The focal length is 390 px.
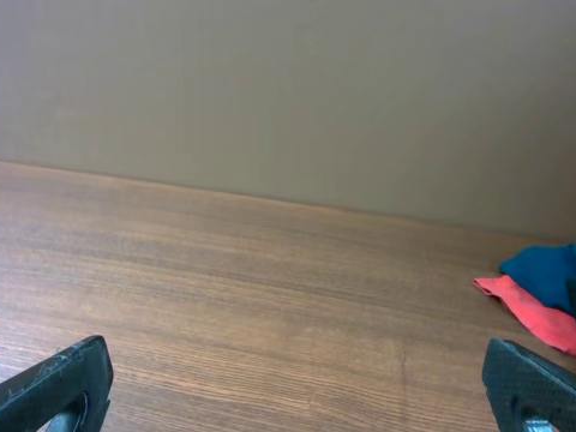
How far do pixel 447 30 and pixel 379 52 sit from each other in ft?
0.277

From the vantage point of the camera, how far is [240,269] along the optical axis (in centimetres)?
44.5

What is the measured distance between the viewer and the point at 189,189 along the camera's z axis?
0.636 metres

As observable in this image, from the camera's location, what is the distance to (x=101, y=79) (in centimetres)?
58.0

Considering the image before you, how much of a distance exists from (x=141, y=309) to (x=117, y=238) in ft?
0.471

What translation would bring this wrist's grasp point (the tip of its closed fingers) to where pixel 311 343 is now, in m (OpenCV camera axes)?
(0.017, 0.080, 0.255)

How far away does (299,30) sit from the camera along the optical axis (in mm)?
500

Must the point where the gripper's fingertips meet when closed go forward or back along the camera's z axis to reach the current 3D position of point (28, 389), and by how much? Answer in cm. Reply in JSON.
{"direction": "back", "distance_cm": 2.6}

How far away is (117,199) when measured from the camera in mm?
580

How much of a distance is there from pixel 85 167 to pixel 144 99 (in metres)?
0.168

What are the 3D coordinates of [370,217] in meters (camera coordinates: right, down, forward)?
(0.126, 0.003, 0.590)

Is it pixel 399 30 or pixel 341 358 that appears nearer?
pixel 341 358

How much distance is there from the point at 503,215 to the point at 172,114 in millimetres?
516

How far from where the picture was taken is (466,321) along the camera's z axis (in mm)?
393

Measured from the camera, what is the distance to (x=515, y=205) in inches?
21.82

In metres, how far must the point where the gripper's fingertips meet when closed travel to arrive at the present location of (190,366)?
0.253

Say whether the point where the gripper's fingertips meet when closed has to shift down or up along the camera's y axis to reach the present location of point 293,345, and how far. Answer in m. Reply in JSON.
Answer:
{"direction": "down", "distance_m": 0.080}

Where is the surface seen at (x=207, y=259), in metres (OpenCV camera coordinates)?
(-0.093, 0.051, 0.457)

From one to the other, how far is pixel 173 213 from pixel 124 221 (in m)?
0.065

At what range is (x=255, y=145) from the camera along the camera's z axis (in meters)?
0.584

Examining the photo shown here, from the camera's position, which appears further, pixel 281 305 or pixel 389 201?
pixel 389 201

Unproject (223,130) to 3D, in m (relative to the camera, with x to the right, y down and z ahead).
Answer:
(-0.094, -0.127, 0.581)

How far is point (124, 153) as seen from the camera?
0.628 m

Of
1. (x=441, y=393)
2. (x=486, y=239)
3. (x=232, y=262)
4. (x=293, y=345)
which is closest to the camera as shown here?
(x=441, y=393)

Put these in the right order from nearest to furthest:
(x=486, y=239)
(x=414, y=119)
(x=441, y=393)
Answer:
(x=441, y=393) → (x=414, y=119) → (x=486, y=239)

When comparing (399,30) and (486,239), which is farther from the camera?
(486,239)

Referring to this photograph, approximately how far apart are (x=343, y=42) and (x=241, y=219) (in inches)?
10.71
